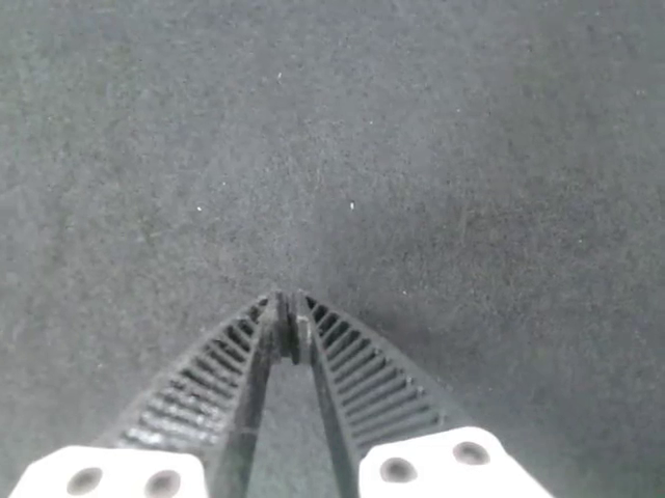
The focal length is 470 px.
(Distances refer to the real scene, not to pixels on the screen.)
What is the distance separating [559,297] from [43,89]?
17.9 centimetres

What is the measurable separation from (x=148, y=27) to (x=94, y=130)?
0.039m

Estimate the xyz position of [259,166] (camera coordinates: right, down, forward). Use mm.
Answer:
(-22, -24, 152)

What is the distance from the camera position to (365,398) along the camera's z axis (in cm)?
9.1

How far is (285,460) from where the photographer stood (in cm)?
14.5

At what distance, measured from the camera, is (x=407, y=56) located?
0.501ft

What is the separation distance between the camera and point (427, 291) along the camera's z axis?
0.146m

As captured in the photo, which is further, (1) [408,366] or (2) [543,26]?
(2) [543,26]

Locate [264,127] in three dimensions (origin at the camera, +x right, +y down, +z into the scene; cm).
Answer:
(-2.0, -3.7, 15.3)

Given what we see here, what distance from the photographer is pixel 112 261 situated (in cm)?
15.2

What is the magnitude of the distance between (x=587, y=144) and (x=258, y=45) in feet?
0.360

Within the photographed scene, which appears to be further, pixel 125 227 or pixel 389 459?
pixel 125 227

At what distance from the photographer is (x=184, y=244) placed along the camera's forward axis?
152mm

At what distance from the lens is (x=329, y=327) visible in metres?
0.118

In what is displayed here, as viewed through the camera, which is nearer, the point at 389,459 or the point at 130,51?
the point at 389,459

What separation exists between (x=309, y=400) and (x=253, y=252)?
49 millimetres

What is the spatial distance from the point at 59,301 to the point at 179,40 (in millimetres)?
93

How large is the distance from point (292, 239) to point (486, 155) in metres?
0.067

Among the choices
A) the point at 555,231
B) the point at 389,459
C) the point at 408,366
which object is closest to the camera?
the point at 389,459

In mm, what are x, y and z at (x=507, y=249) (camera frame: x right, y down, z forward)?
(56, 2, 147)

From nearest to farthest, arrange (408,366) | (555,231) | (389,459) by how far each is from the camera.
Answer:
1. (389,459)
2. (408,366)
3. (555,231)

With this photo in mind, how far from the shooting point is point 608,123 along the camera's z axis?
5.83 inches

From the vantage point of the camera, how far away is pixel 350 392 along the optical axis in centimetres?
9.3
